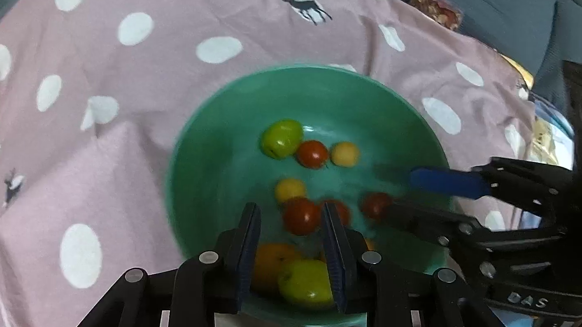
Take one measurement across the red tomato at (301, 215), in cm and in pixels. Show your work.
Physical size ≈ 3.1 cm
Opposite edges: (301, 197), (301, 235)
Size in the image = 235 − 197 = 38 px
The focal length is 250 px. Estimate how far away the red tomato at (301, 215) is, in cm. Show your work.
Distance = focal length × physical size ÷ size in the image = 250 × 3.1 ÷ 38 = 20.4 cm
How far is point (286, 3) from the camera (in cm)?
42.1
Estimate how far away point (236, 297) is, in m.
0.067
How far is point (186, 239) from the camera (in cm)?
13.9
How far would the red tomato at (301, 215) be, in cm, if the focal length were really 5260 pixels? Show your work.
Distance = focal length × physical size ÷ size in the image = 5260 × 3.1 ÷ 38 = 429.1 cm
